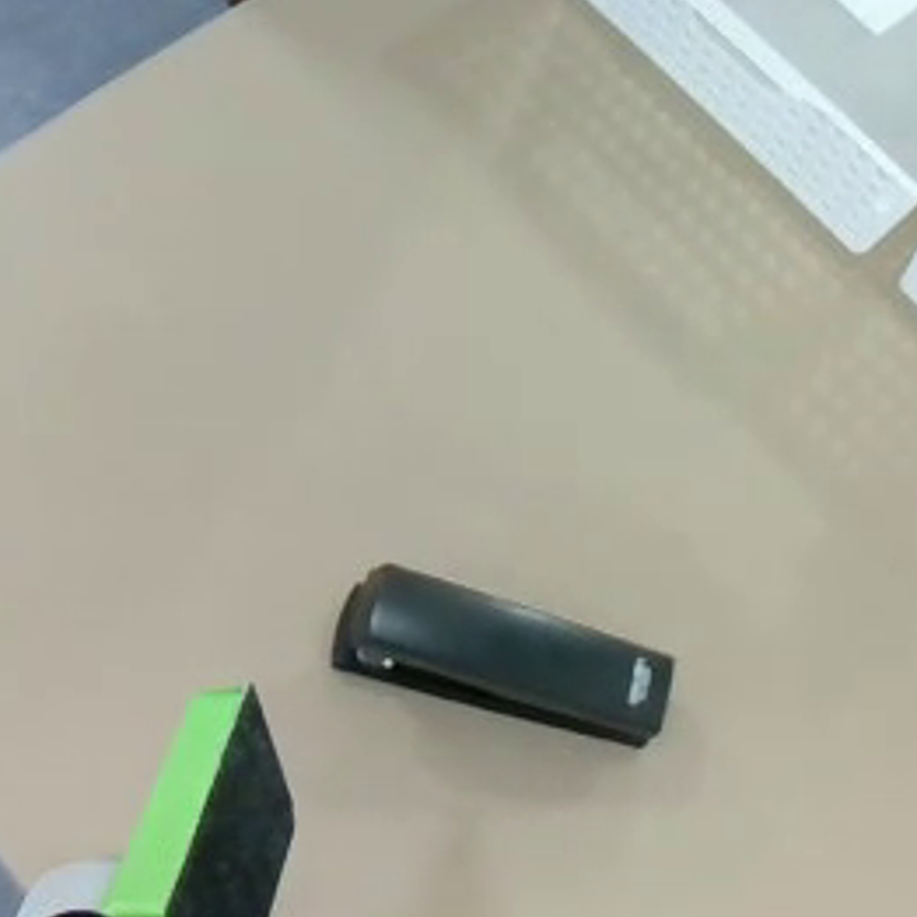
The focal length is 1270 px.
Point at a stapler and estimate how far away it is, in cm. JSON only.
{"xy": [502, 652], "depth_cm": 41.4}
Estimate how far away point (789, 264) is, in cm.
55.1
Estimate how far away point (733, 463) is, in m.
0.508
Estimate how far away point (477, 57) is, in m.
0.574
